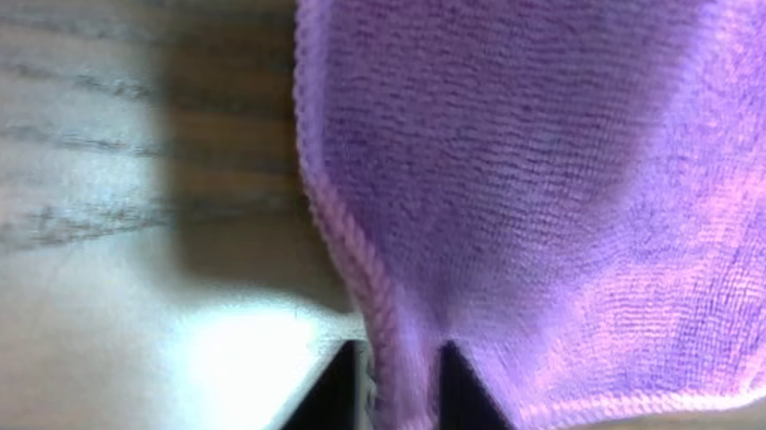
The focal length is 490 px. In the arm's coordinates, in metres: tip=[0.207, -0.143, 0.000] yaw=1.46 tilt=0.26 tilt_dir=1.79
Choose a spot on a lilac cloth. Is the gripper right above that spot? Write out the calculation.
Lilac cloth: at (585, 80)
Where the gripper would land: (384, 350)
Offset right in the picture ~ 0.039 m
Offset up in the picture ~ 0.053 m
Picture right, in the arm's axes = (cos(yaw), sin(yaw)) = (cos(1.46), sin(1.46)) = (0.111, 0.994)
Picture up, in the arm's axes = (-sin(yaw), cos(yaw)) = (-0.994, 0.111)
Move = offset right * picture right + offset up * picture up = 0.039 * (0.111, 0.994) + 0.053 * (-0.994, 0.111) = (-0.048, 0.045) m
Goal = tip + move = (0.207, -0.143) + (-0.048, 0.045) = (0.159, -0.098) m
Length of the move = sqrt((-0.048)**2 + 0.045**2) = 0.066 m
Lined up (within 0.02 m)? 0.066 >= 0.02, so no
